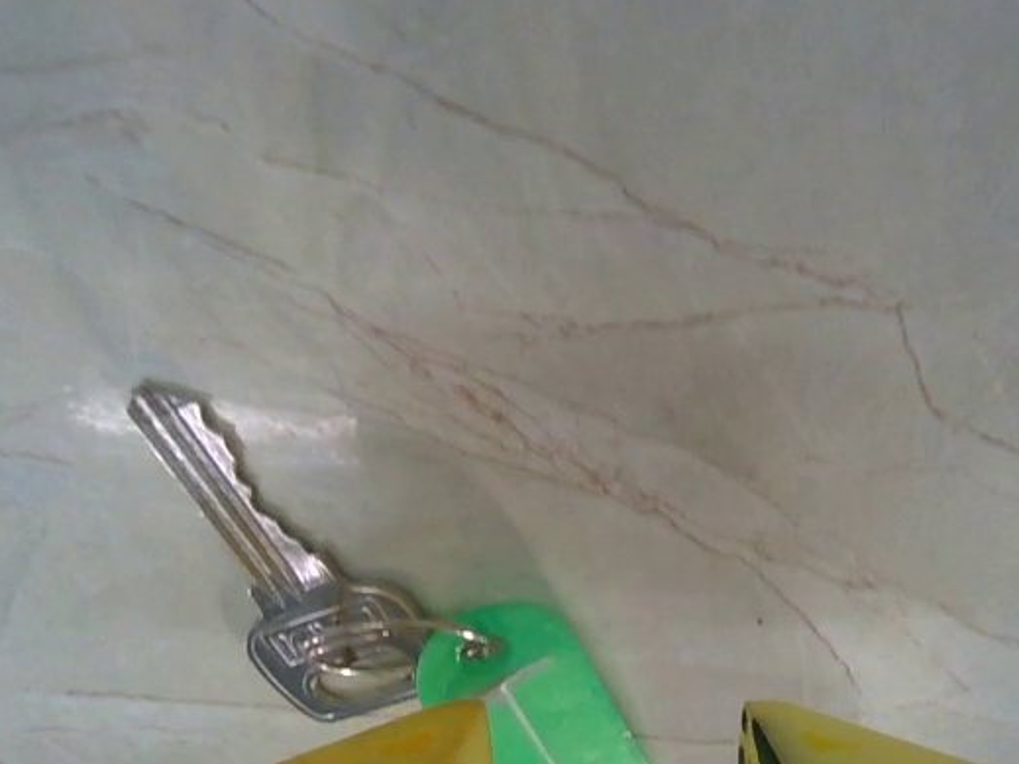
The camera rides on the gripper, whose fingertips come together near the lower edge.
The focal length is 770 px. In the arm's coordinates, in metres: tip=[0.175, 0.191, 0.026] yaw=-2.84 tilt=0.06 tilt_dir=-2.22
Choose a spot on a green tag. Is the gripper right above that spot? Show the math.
Green tag: pixel (542, 713)
Spot straight below the gripper: (606, 653)
Offset right in the image ≈ -0.009 m
Offset up in the image ≈ -0.006 m
Image right, in the arm's axes = (cos(yaw), sin(yaw)) = (cos(-2.84), sin(-2.84)) = (-0.955, -0.297)
Image up, in the arm's axes = (-sin(yaw), cos(yaw)) = (0.297, -0.955)
Move = offset right * image right + offset up * image up = -0.009 * (-0.955, -0.297) + (-0.006) * (0.297, -0.955) = (0.007, 0.008) m
Goal = tip + move = (0.175, 0.191) + (0.007, 0.008) = (0.182, 0.199) m
Distance to move = sqrt(0.007^2 + 0.008^2) = 0.011 m
Lined up (within 0.02 m)? 0.011 < 0.02, so yes
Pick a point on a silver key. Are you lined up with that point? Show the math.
Silver key: pixel (258, 546)
Spot straight below the gripper: (606, 653)
Offset right in the image ≈ -0.044 m
Offset up in the image ≈ 0.019 m
Image right, in the arm's axes = (cos(yaw), sin(yaw)) = (cos(-2.84), sin(-2.84)) = (-0.955, -0.297)
Image up, in the arm's axes = (-sin(yaw), cos(yaw)) = (0.297, -0.955)
Move = offset right * image right + offset up * image up = -0.044 * (-0.955, -0.297) + 0.019 * (0.297, -0.955) = (0.048, -0.005) m
Goal = tip + move = (0.175, 0.191) + (0.048, -0.005) = (0.223, 0.186) m
Distance to move = sqrt(0.048^2 + (-0.005)^2) = 0.048 m
Lined up (within 0.02 m)? 0.048 >= 0.02, so no
